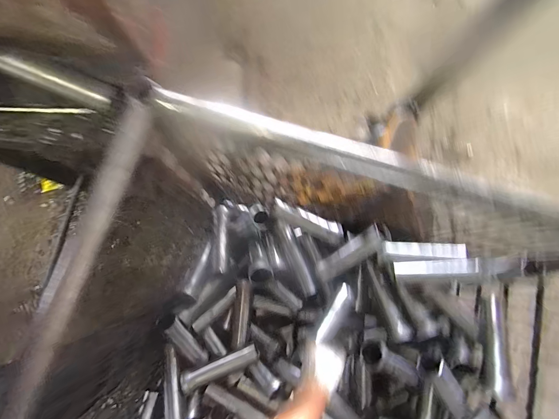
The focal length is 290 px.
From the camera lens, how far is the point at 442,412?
2.191 feet

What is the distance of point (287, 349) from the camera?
751 mm

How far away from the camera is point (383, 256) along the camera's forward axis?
661 millimetres

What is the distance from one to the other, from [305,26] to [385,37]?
0.349m

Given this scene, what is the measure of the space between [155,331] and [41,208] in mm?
788

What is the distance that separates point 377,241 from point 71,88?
64.5 cm

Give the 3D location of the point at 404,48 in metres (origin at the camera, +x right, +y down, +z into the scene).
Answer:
(0.539, -0.693, 1.251)

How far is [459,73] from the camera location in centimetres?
118.5

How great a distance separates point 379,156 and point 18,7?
1.887 ft

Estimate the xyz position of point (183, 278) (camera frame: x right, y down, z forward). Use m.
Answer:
(-0.226, 0.164, 0.686)

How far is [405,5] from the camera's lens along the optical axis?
127.1cm

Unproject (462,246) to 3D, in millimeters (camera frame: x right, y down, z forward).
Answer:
(393, 80, 626)

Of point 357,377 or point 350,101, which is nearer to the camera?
point 357,377

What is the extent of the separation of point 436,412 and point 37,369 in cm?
78.2

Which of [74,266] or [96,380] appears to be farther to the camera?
[96,380]

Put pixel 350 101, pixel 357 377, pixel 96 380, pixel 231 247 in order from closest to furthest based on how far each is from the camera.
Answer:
pixel 96 380
pixel 357 377
pixel 231 247
pixel 350 101

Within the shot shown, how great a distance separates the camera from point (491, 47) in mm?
1123

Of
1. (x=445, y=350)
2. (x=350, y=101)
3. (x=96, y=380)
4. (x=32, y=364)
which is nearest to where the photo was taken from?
(x=32, y=364)

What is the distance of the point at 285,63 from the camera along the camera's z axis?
1207mm

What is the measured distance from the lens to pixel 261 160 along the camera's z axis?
0.492 metres

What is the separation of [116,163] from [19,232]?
3.356 ft

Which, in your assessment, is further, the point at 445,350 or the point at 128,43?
the point at 445,350

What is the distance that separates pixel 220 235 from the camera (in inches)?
29.13
